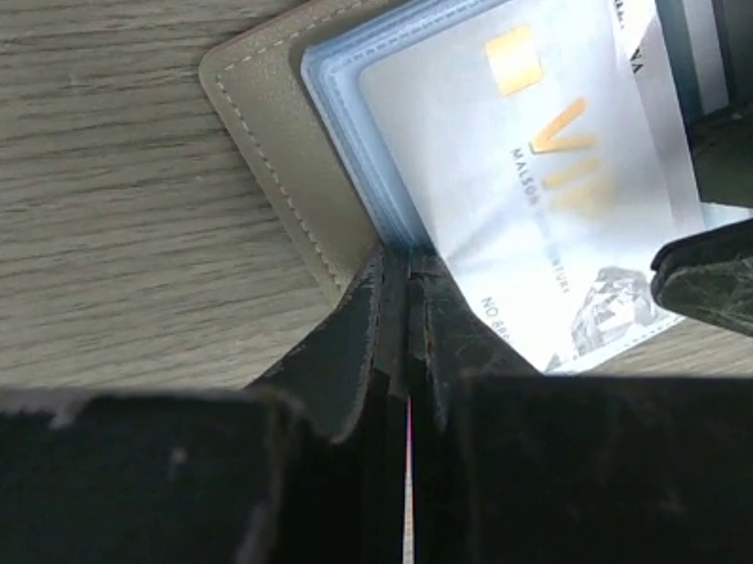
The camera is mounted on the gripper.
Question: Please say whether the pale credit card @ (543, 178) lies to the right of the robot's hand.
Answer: Yes.

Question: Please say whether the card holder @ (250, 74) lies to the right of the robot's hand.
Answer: No.

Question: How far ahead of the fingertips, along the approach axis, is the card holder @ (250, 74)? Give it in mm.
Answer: 15 mm.

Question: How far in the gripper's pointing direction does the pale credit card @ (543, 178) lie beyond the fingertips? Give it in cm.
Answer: 0.9 cm.

